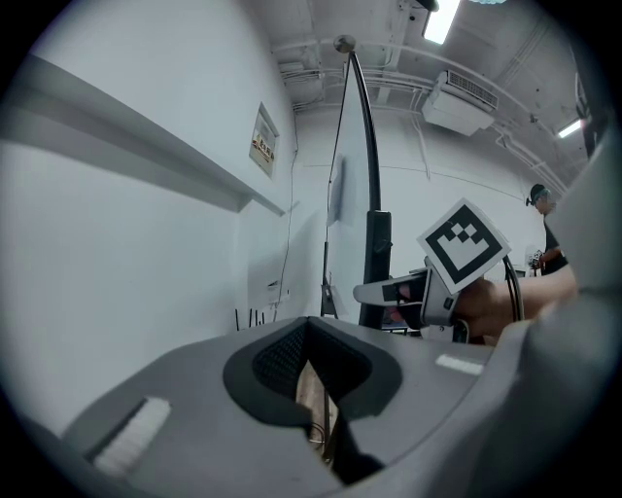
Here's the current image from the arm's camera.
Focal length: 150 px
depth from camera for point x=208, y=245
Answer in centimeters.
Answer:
79 cm
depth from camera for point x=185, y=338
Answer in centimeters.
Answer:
57 cm
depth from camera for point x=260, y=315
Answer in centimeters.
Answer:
125 cm
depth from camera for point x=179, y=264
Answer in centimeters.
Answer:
58 cm
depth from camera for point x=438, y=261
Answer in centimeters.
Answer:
10 cm
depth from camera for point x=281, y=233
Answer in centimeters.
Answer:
172 cm
